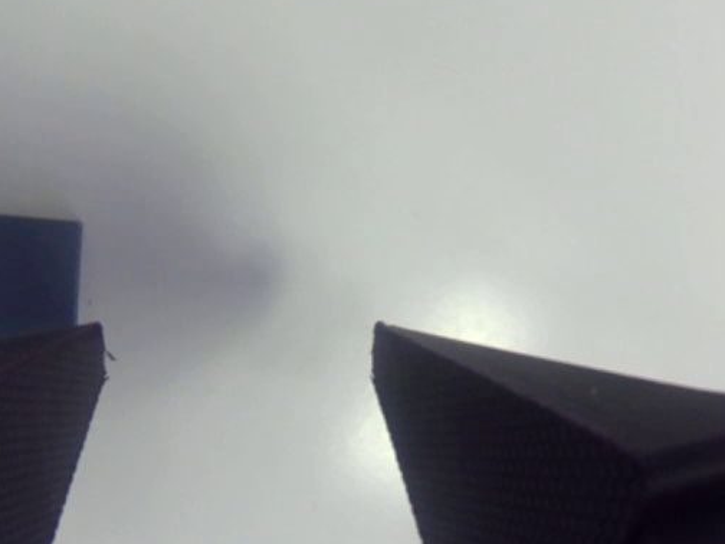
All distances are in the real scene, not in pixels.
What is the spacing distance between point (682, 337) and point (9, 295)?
18.2 cm

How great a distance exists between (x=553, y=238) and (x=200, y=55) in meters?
0.097

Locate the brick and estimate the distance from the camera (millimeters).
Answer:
(28,277), 123 millimeters

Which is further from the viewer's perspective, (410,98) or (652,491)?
(410,98)

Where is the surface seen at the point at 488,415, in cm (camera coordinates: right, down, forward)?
(1.7, 1.9, 8.6)

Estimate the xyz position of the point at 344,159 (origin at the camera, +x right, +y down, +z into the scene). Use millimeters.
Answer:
(-4, -25, 145)

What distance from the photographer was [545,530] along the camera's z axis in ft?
0.239

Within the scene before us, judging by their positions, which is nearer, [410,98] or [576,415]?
[576,415]

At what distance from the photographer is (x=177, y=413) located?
0.140 m

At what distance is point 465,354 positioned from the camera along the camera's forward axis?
0.098m

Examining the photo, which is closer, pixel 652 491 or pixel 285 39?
pixel 652 491

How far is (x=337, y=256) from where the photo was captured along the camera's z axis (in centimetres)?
14.7

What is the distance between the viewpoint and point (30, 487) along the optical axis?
90 millimetres

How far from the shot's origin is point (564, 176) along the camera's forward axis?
16.4 centimetres

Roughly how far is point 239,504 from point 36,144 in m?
0.094

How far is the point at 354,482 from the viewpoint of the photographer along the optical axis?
0.156 m

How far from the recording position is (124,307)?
0.134 m

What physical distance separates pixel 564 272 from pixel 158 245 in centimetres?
10.1
